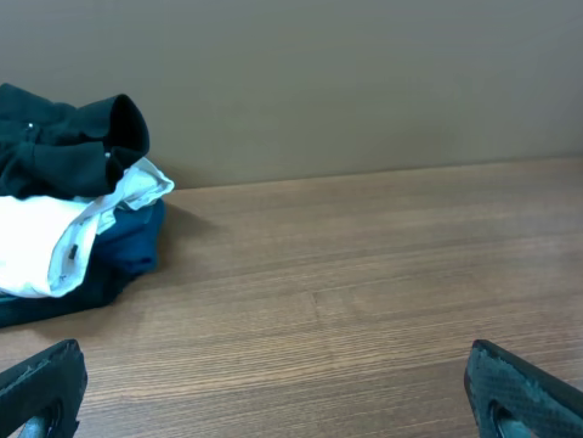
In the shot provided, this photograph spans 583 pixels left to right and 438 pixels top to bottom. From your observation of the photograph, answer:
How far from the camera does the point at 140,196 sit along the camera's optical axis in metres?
0.437

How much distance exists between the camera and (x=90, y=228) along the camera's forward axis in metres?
0.350

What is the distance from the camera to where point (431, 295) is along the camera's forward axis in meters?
0.385

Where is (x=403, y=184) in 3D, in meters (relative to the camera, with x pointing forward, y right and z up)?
(0.614, 0.173, 0.053)

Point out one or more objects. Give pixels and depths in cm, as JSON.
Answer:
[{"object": "white garment", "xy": [23, 237], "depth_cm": 31.0}]

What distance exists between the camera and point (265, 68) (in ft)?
1.798

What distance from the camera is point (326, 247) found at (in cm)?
46.1

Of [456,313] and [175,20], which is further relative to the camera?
[175,20]

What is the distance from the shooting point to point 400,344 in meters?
0.331

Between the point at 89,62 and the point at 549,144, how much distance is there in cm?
74.4

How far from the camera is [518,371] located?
0.077 meters

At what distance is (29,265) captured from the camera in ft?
0.997

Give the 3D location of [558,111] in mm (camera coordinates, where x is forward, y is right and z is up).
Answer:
(668, 445, 180)

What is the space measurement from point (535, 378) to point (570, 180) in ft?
2.212

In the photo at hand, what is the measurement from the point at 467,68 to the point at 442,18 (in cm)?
8.7

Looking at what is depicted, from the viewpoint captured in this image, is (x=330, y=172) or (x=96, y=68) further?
(x=330, y=172)

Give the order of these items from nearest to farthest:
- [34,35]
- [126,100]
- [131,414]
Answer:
[131,414]
[126,100]
[34,35]

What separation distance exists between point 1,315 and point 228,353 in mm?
209
